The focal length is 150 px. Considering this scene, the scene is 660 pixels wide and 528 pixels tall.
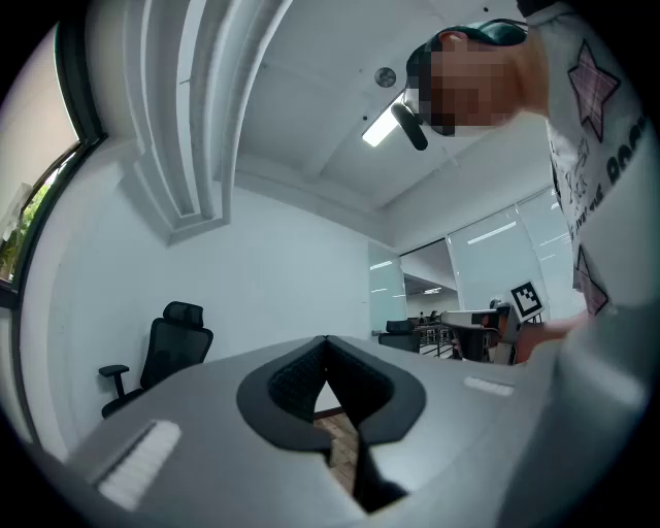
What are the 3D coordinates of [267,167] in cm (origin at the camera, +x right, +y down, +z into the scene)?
(-92.1, -146.1, 208.1)

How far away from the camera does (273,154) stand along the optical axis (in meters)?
2.06

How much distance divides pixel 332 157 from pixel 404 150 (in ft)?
3.88

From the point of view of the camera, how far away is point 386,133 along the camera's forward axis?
1278 millimetres

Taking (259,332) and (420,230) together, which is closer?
(259,332)

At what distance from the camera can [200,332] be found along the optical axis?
37.26 inches

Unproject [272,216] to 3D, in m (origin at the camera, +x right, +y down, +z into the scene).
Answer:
(-0.658, -0.560, 1.765)

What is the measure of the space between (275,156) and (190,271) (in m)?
2.05

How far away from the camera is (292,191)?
2.20 m

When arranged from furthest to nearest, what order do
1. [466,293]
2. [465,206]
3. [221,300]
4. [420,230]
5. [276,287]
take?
[420,230] > [465,206] > [466,293] > [276,287] > [221,300]

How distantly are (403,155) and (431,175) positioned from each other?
2.872 ft

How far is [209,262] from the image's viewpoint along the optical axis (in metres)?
1.27

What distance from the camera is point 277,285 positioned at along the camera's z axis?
1.56 metres

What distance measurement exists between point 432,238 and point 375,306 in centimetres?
151.9

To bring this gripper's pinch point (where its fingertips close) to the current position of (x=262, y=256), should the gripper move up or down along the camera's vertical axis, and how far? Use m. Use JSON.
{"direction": "up", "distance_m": 0.121}

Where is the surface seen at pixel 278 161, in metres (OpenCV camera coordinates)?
(-0.789, -1.643, 2.199)

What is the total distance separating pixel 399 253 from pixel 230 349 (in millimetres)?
2982

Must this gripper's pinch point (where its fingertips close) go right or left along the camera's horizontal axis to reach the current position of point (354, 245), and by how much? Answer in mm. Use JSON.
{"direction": "right", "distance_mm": 392}

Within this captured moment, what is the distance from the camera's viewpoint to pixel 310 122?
164.0cm

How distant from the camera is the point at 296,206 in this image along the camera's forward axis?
2015 mm

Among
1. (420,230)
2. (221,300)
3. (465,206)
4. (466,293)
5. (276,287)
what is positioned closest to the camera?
(221,300)

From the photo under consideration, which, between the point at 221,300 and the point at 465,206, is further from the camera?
the point at 465,206

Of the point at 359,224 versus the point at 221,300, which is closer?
the point at 221,300

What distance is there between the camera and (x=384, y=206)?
11.265ft

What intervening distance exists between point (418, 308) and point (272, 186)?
12.629 ft

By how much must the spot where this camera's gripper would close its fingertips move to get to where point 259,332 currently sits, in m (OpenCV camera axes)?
(-0.651, 0.607, 1.214)

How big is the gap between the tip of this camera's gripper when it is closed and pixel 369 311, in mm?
2164
